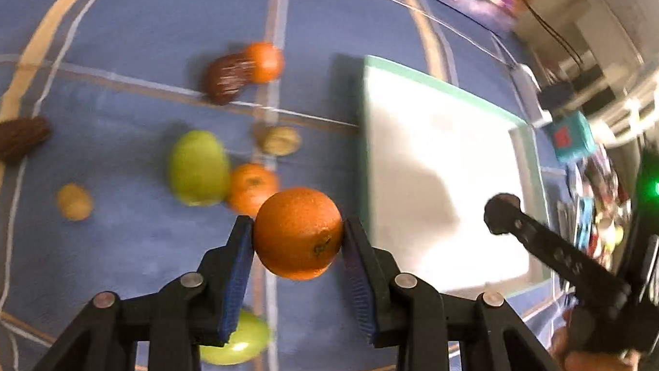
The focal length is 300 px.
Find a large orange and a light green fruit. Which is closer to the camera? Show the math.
Large orange: pixel (297, 238), depth ≈ 9.9 cm
Light green fruit: pixel (241, 343), depth ≈ 13.7 cm
Compare the depths: 9.9 < 13.7
Closer to the camera: large orange
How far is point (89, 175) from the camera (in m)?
0.171
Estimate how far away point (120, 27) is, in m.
0.221
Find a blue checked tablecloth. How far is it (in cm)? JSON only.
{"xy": [134, 13], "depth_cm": 23.1}
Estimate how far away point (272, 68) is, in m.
0.228
